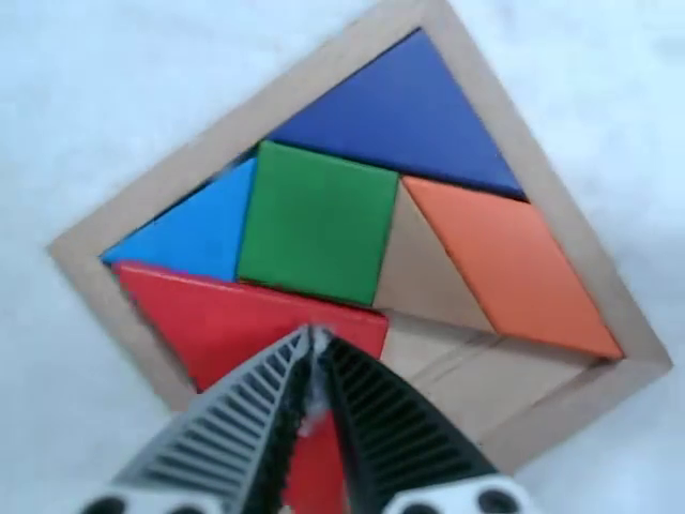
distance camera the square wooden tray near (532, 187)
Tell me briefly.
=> 11.5 cm, roughly.
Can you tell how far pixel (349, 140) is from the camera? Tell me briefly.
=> That's 11.2 cm.
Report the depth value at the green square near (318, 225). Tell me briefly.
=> That's 11.5 cm.
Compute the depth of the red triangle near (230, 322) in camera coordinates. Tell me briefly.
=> Looks like 12.1 cm.
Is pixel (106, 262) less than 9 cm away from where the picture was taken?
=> no
